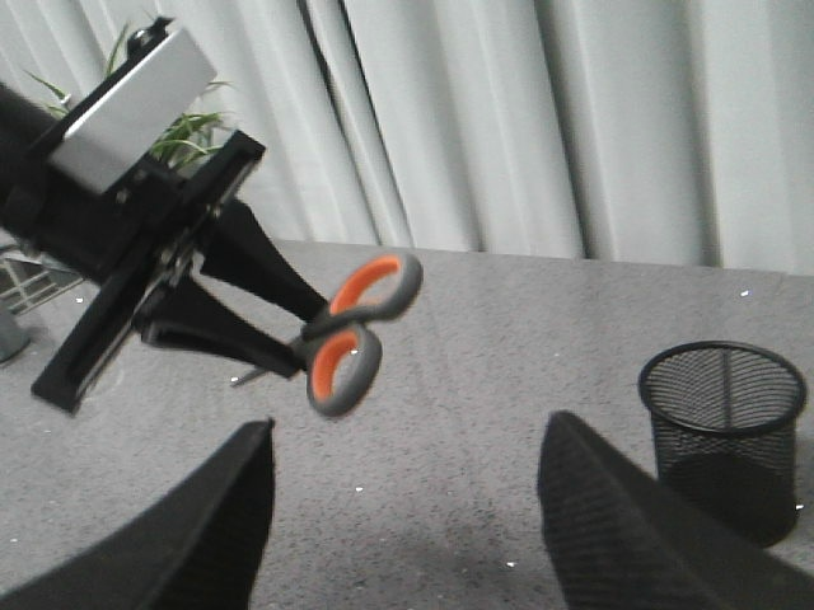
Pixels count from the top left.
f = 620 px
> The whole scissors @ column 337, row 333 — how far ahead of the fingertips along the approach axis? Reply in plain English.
In the pointing direction, the distance still to close between the jaws and the whole scissors @ column 337, row 333 is 192 millimetres.
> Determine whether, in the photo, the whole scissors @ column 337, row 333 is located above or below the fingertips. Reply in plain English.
In the photo, the whole scissors @ column 337, row 333 is above the fingertips.
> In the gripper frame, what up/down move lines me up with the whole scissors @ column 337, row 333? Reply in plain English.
For the arm to point straight at the whole scissors @ column 337, row 333, its up/down shift in the gripper's frame is 61 millimetres down.
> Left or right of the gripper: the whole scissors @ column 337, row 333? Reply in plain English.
The whole scissors @ column 337, row 333 lies to the gripper's left.
